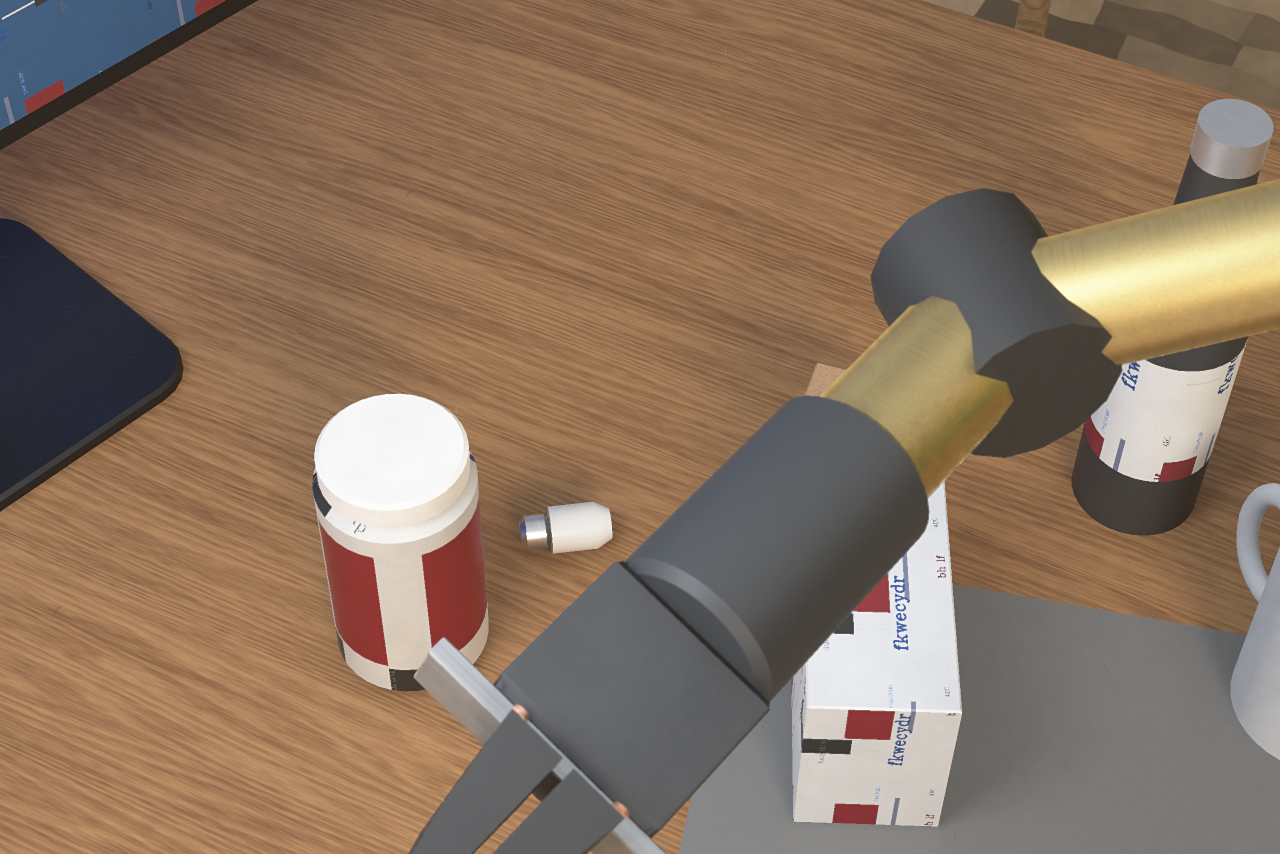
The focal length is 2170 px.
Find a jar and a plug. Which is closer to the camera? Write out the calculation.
Jar: at (400, 536), depth ≈ 88.4 cm
Plug: at (567, 528), depth ≈ 100.7 cm
Depths: 88.4 < 100.7
Closer to the camera: jar
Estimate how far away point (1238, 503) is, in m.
1.05
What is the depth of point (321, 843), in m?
0.92
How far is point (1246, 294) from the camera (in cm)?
60.1
